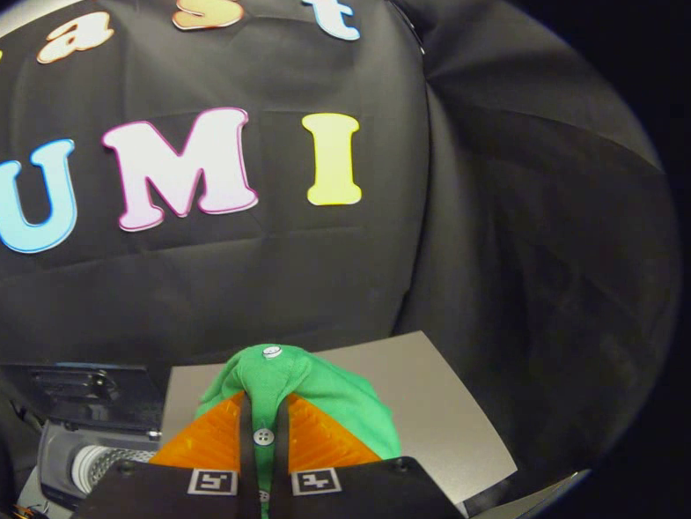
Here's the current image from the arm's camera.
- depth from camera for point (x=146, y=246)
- 57.9 cm
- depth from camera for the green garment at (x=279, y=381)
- 13.8 cm
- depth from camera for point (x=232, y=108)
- 56.8 cm
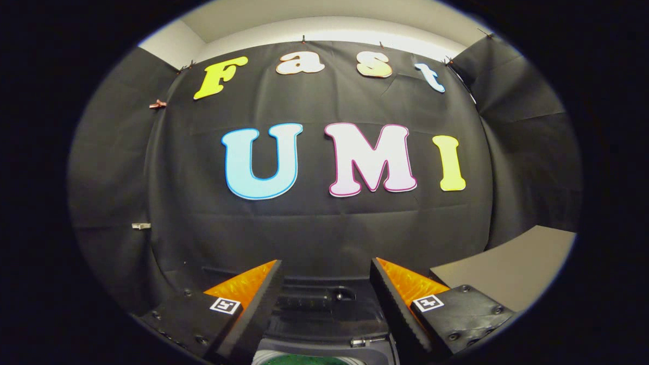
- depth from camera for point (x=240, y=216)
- 56.7 cm
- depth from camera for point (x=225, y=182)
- 58.0 cm
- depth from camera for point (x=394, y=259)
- 58.7 cm
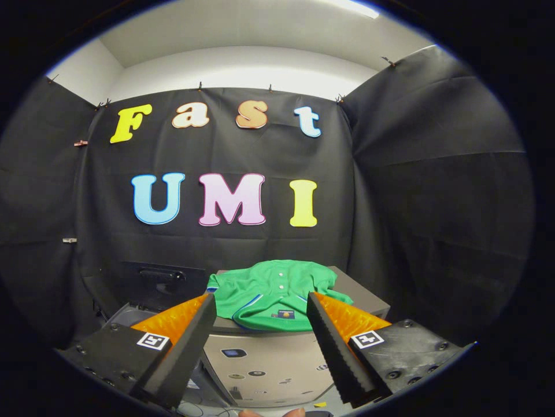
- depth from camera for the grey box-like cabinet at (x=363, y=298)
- 31.7 cm
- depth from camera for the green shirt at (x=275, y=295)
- 33.4 cm
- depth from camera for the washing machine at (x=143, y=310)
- 45.7 cm
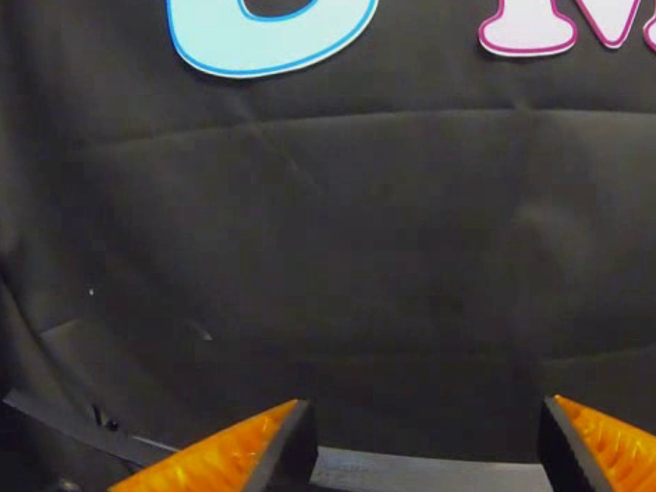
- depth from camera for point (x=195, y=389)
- 76.1 cm
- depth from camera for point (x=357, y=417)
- 69.4 cm
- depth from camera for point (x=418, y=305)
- 58.8 cm
